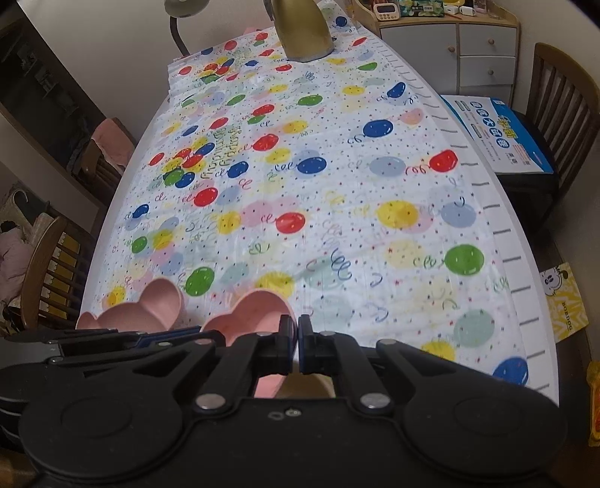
Prompt: Quick one: depth of point (x=466, y=214)?
Response: Roughly 0.296 meters

Prompt: Quick one: depth of the blue box @ (x=499, y=131)?
Response: Roughly 0.662 meters

Prompt: Quick one: depth of point (x=93, y=153)?
Response: Roughly 0.922 meters

Prompt: Quick one: depth of point (x=103, y=65)?
Response: Roughly 0.826 meters

Prompt: Quick one: depth of point (x=230, y=241)?
Response: Roughly 0.393 meters

Prompt: Quick one: depth of point (x=339, y=86)?
Response: Roughly 0.497 meters

Prompt: From this vantage point, how far off is point (x=511, y=130)?
Response: Roughly 0.651 meters

